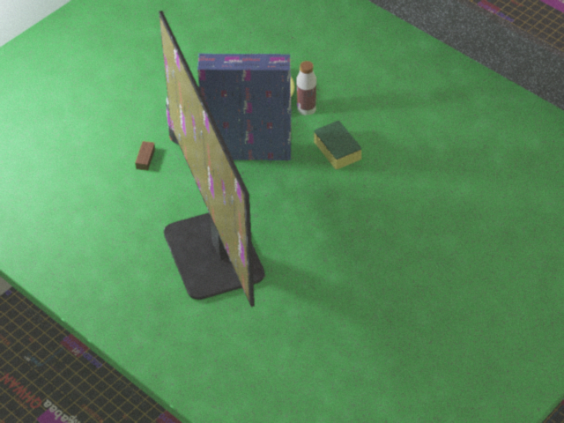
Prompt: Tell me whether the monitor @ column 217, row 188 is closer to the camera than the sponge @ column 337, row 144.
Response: yes

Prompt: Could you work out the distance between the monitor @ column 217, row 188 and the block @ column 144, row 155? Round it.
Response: About 0.5 meters apart.

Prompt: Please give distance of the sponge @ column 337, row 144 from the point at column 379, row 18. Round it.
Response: Estimated: 0.5 meters.

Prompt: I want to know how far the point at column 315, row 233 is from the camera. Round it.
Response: I'd estimate 3.1 meters.

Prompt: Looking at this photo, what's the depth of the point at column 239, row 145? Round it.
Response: Depth: 3.2 meters.

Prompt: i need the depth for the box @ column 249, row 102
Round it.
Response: That's 3.1 meters.

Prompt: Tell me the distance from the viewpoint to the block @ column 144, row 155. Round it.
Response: I'd say 3.2 meters.

